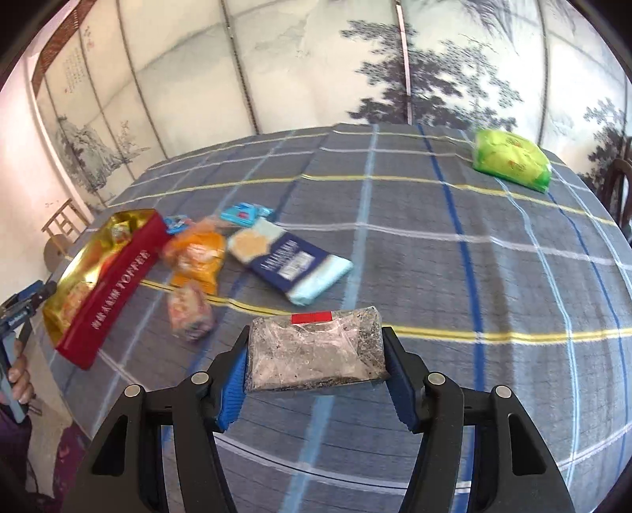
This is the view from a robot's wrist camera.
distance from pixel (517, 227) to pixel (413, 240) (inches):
5.6
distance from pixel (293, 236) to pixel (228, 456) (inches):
7.7
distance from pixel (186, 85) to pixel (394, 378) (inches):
39.3
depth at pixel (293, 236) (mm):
230
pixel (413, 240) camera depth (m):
0.222
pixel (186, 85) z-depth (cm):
59.4
